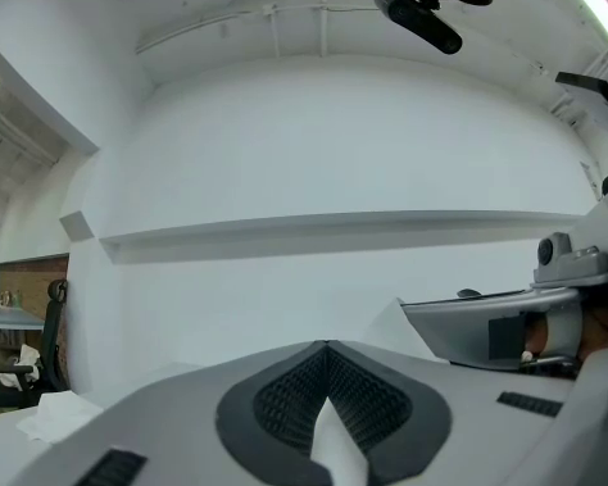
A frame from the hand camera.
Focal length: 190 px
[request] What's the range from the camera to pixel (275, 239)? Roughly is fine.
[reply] It's about 105 cm away.
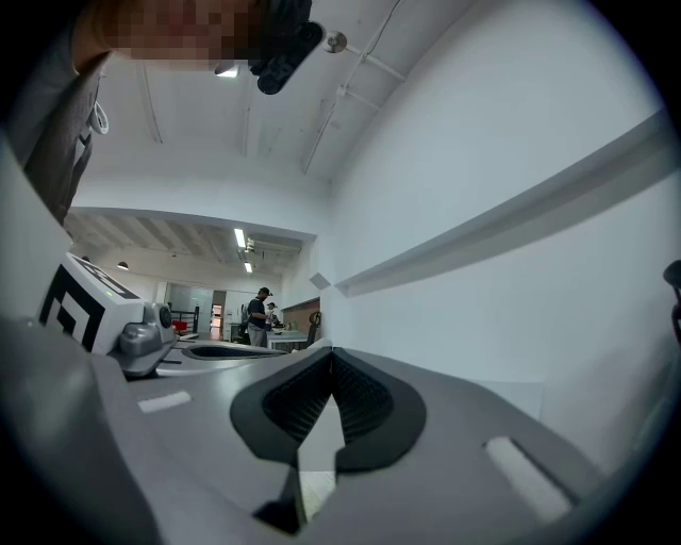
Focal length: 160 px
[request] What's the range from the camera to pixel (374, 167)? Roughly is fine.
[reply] It's about 131 cm away.
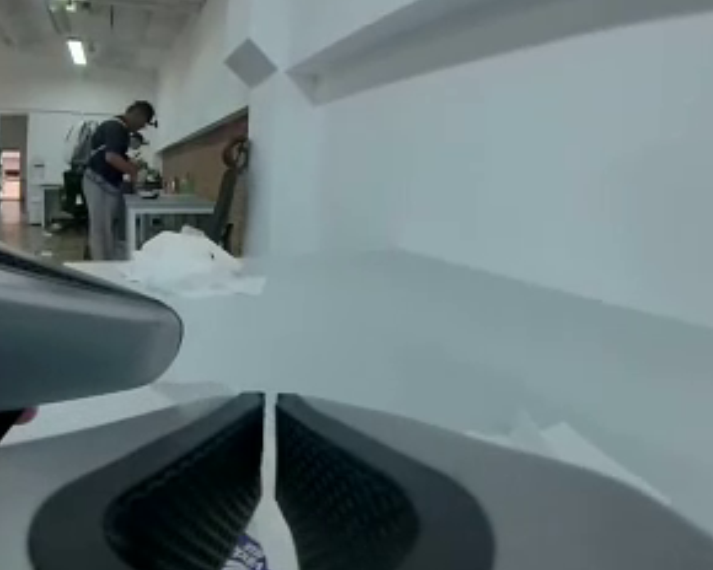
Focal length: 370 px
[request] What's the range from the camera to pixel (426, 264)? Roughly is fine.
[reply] It's about 107 cm away.
